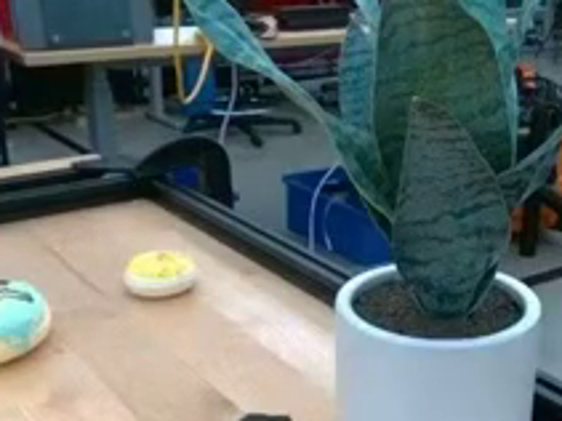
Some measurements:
pixel (318, 41) depth (from camera): 2.8m.
distance camera to pixel (440, 259): 0.4m.
camera proximity pixel (185, 195) vs pixel (560, 193): Pixel (185, 195).
distance camera to pixel (536, 198): 3.0m.
farther object (pixel (507, 201) | pixel (273, 211)): Pixel (273, 211).
